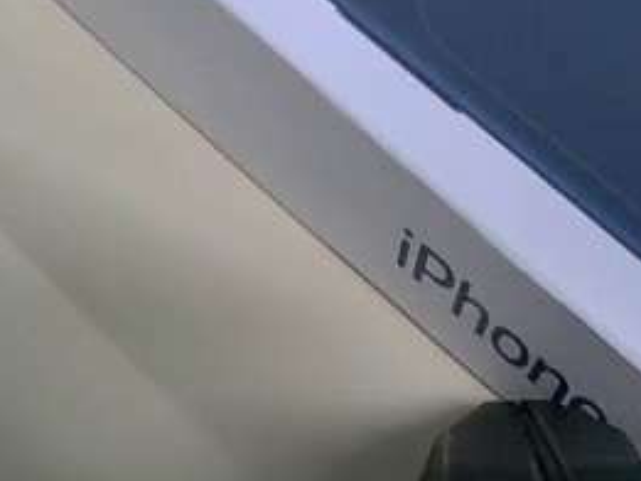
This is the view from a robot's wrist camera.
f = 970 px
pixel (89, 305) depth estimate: 10.8 centimeters.
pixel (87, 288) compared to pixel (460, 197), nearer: Pixel (460, 197).
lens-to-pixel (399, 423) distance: 10.4 centimeters.
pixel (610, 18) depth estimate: 9.9 centimeters.
